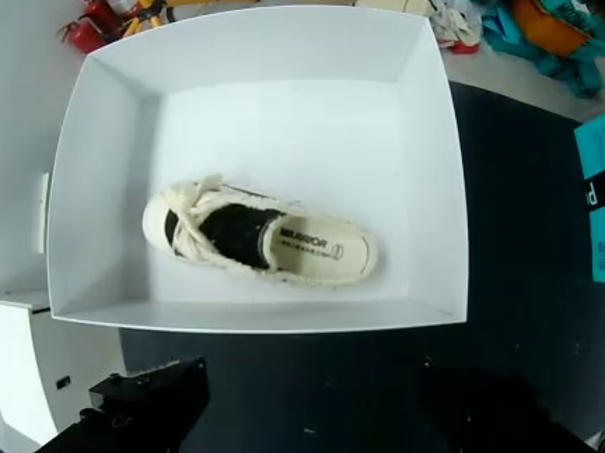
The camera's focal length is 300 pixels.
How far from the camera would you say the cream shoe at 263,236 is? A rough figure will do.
The camera is 26cm from the cream shoe at 263,236.
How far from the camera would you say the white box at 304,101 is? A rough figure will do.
The camera is 36cm from the white box at 304,101.
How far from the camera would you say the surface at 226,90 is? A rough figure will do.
The camera is 37cm from the surface at 226,90.
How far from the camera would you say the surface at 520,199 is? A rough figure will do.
The camera is 35cm from the surface at 520,199.
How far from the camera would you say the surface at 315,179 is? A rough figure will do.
The camera is 35cm from the surface at 315,179.
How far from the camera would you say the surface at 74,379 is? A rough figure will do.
The camera is 60cm from the surface at 74,379.
